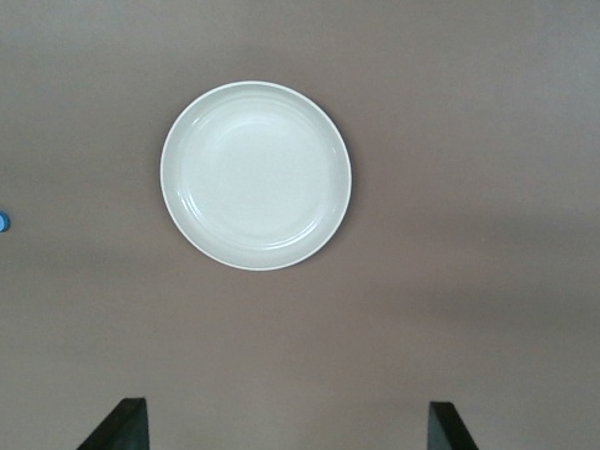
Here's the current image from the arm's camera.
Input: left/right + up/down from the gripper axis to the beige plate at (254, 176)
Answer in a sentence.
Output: Go 6.0 centimetres to the left and 8.5 centimetres up.
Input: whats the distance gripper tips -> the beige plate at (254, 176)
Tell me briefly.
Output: Estimated at 38.0 centimetres.
